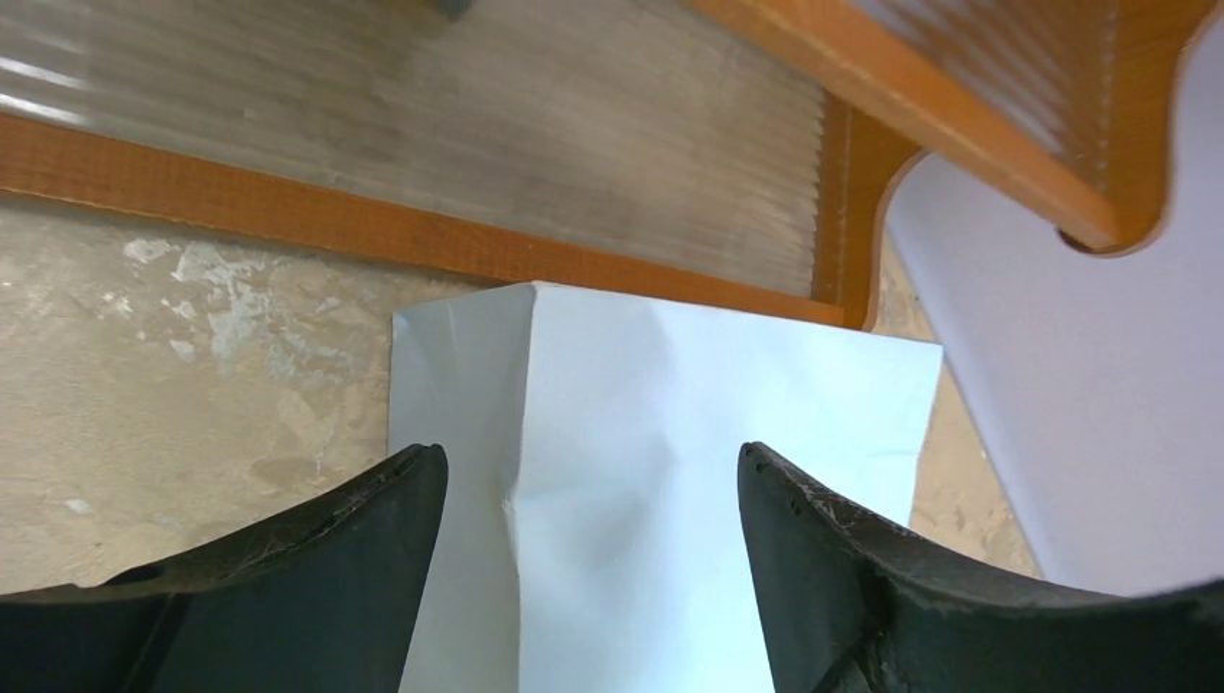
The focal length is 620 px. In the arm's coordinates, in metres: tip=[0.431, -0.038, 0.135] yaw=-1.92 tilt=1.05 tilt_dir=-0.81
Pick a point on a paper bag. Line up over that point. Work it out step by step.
Paper bag: at (592, 396)
Going straight down, the gripper lands at: (560, 449)
Offset right in the image: about 0.008 m
Offset up in the image: about 0.013 m
Image right, in the arm's axes = (cos(yaw), sin(yaw)) = (cos(-1.92), sin(-1.92)) = (-0.342, -0.940)
Image up, in the arm's axes = (-sin(yaw), cos(yaw)) = (0.940, -0.342)
Move = offset right * image right + offset up * image up = 0.008 * (-0.342, -0.940) + 0.013 * (0.940, -0.342) = (0.009, -0.012) m
Target = tip + move = (0.431, -0.038) + (0.009, -0.012) = (0.440, -0.050) m
Distance to move = sqrt(0.009^2 + (-0.012)^2) = 0.015 m
Lined up already (within 0.02 m)? 0.015 < 0.02, so yes
